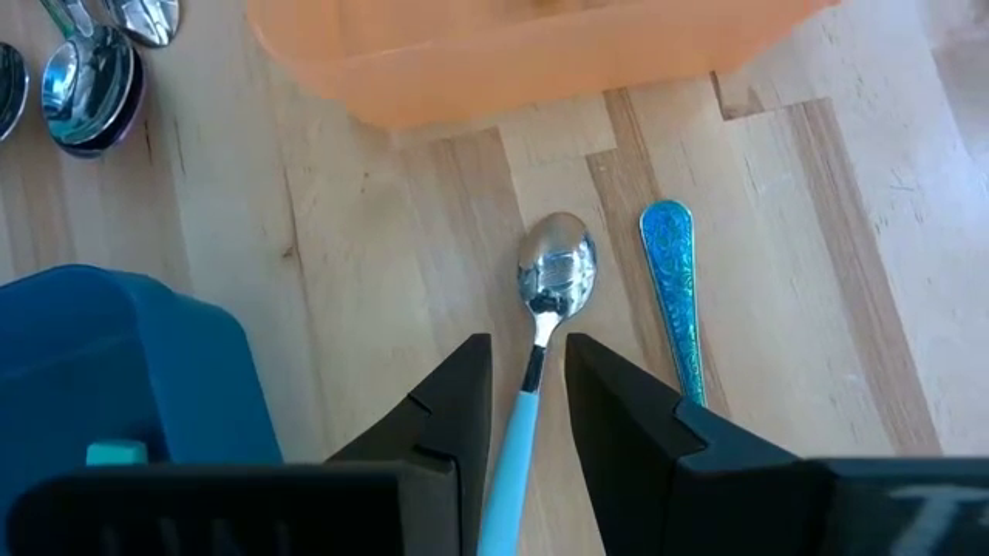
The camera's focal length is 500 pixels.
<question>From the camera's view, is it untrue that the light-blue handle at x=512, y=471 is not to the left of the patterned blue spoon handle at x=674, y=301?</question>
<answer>yes</answer>
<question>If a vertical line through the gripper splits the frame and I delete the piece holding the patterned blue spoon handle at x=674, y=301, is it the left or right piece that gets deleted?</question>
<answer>right</answer>
